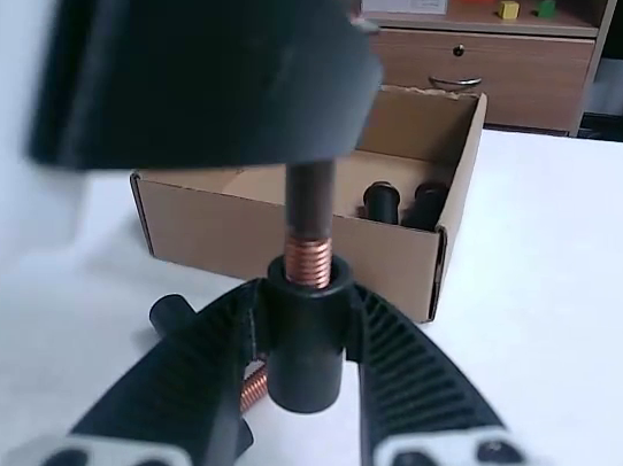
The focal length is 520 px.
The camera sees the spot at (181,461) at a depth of 74 millimeters.
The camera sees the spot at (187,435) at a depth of 82 millimeters.
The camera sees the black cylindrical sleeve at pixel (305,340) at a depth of 122 millimeters.
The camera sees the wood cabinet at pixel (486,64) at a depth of 1113 millimeters.
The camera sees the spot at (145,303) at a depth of 259 millimeters.
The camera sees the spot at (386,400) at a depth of 91 millimeters.
